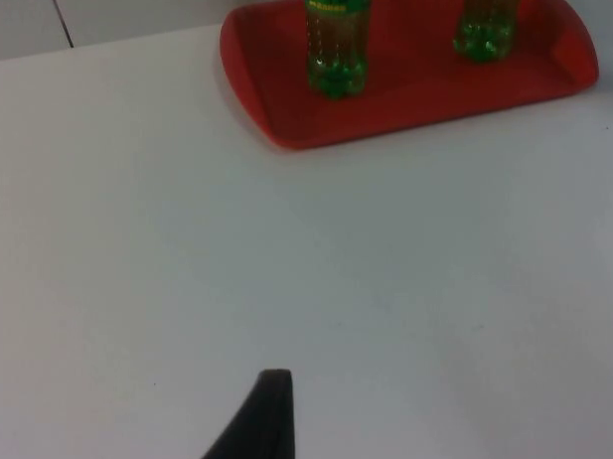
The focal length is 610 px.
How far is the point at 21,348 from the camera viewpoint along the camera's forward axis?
0.45 m

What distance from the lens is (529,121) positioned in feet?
1.97

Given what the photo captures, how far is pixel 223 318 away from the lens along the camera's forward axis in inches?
18.28

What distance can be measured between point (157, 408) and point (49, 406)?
0.07 metres

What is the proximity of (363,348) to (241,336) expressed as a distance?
0.297ft

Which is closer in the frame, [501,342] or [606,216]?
[501,342]

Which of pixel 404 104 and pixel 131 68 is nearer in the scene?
pixel 404 104

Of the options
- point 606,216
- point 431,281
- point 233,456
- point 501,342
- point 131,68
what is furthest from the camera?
point 131,68

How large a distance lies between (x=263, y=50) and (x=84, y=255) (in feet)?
1.00

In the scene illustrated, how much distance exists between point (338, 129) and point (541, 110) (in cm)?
20.5

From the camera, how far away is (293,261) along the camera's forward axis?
1.634 ft

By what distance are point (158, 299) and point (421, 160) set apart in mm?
270

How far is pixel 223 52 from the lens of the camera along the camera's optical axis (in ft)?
2.12

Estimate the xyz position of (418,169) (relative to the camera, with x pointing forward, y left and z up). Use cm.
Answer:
(56.3, -10.4, 5.5)

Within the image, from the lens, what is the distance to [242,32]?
67.9cm

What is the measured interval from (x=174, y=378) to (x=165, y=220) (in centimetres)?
15.3

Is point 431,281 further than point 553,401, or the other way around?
point 431,281

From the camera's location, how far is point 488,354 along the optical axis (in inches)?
17.27

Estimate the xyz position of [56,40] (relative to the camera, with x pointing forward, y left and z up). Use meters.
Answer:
(0.690, 0.278, 0.210)

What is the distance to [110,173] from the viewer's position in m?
0.57

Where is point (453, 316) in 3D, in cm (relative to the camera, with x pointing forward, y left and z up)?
(46.0, -11.1, -6.6)

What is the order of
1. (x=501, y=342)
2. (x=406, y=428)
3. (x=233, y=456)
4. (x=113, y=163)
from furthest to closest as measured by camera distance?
(x=113, y=163), (x=501, y=342), (x=406, y=428), (x=233, y=456)

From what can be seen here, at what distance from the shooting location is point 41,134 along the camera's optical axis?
610 millimetres
